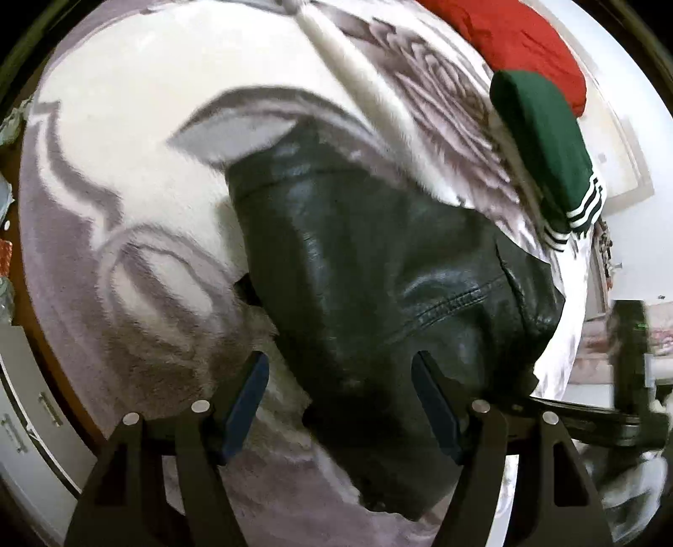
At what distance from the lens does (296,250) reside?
0.452 feet

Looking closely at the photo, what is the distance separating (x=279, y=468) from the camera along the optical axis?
6.02 inches

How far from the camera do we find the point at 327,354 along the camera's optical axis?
0.14 meters

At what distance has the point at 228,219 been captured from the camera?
0.521 ft

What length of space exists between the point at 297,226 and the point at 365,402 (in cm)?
10.7

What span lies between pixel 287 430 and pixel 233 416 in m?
0.11

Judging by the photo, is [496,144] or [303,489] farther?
[496,144]

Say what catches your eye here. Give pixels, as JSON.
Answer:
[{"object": "leather jacket", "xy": [379, 261]}, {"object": "white fleece blanket", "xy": [139, 139]}]

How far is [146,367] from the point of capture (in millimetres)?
127

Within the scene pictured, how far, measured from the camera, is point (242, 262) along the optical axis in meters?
0.16

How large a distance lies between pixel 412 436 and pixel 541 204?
459mm

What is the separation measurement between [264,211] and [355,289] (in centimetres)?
6.8

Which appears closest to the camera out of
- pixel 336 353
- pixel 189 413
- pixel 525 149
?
pixel 189 413

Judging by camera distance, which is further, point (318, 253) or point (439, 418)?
point (318, 253)

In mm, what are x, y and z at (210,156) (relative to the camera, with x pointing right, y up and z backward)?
(-92, 94, -154)

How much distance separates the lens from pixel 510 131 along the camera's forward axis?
317 mm

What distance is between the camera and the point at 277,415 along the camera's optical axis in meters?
0.16

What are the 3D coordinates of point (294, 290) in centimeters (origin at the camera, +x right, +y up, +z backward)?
(-2.2, -0.3, -13.7)
